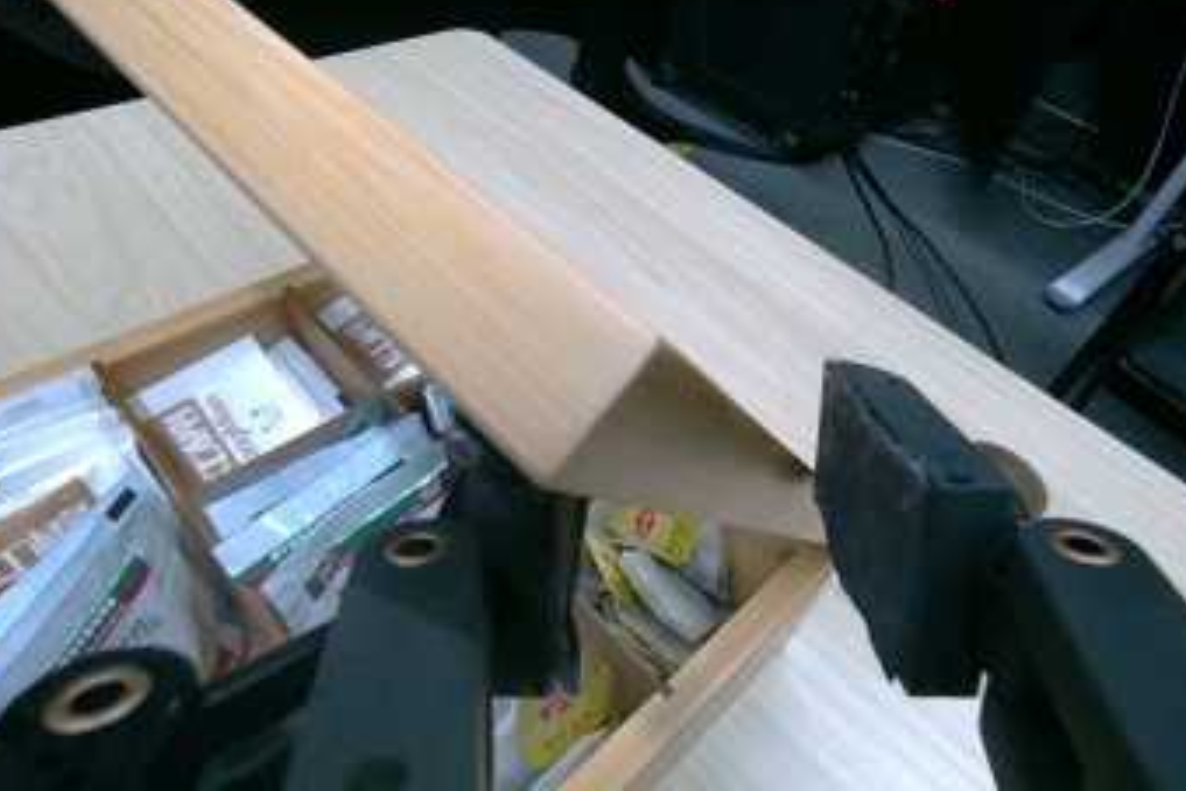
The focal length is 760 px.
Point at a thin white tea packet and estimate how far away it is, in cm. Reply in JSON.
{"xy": [404, 498], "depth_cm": 23.8}
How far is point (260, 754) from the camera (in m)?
0.060
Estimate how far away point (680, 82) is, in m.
1.860
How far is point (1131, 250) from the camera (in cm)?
175.8
